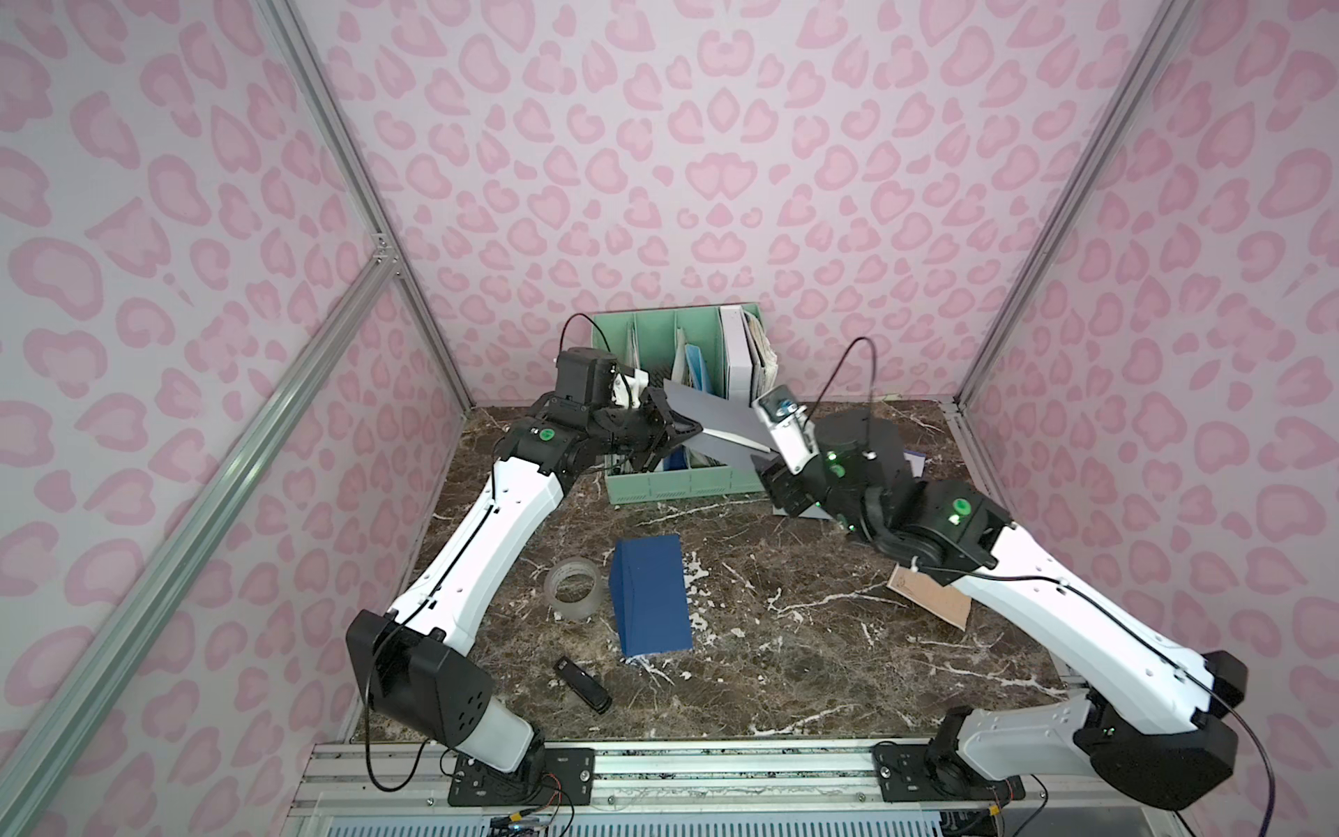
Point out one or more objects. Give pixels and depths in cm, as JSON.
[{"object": "dark blue envelope", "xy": [651, 605], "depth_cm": 92.0}, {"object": "clear tape roll", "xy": [571, 565], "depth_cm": 93.2}, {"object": "stack of papers right slot", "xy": [763, 353], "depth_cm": 94.6}, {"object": "white folder in organizer", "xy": [737, 350], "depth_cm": 95.0}]
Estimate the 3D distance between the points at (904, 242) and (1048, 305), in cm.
30.4
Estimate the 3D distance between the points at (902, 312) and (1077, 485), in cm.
45.9
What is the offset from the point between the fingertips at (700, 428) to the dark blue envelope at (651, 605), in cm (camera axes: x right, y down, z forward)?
-8.2, 30.5, 18.2
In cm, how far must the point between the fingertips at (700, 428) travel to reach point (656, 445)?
9.1
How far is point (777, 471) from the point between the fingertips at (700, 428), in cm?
18.9
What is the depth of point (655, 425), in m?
0.653
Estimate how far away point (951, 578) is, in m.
0.452
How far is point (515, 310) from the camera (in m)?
1.083
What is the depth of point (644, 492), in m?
1.029
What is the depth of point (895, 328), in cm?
112.9
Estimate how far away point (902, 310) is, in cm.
109.4
